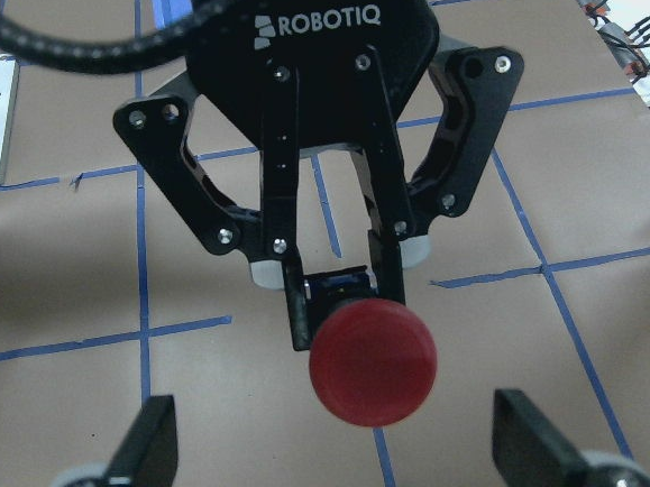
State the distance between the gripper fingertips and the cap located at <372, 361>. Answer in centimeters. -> 1.8cm
